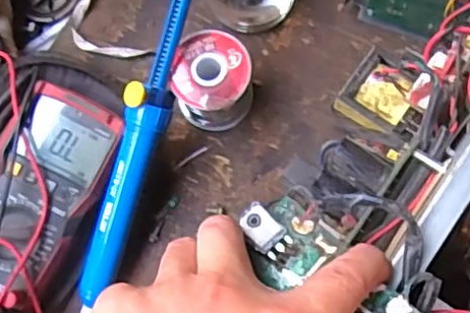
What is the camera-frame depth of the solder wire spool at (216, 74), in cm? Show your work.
Edges: (211, 29), (211, 132)
Real span parallel to the image plane: about 8.4 cm
Span in the image = 132 - 29 = 103 px
Focal length: about 620 px
Distance from the camera = focal length * real span / span in the image = 620 * 8.4 / 103 = 50.6 cm
